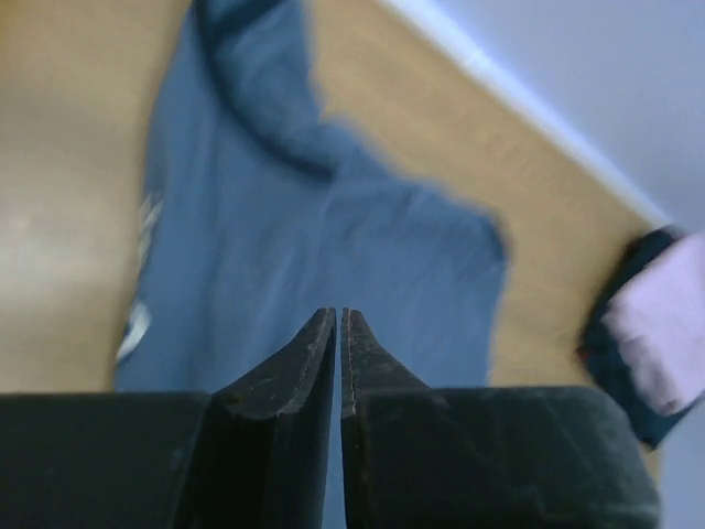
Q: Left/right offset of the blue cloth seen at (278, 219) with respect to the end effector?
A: left by 5 cm
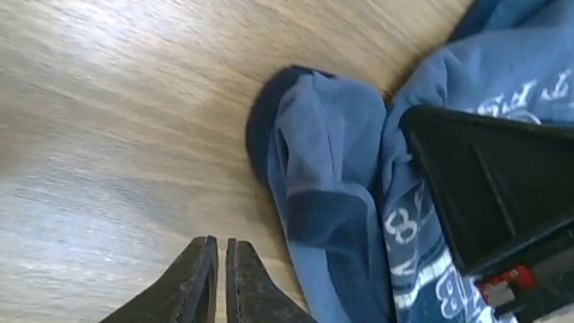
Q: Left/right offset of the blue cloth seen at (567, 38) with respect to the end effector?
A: right by 17 cm
